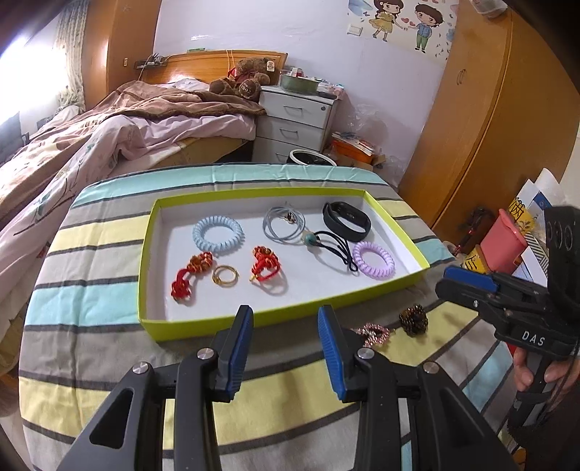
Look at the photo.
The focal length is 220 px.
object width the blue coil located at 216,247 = 5 cm.
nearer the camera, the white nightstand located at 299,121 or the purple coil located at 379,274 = The purple coil.
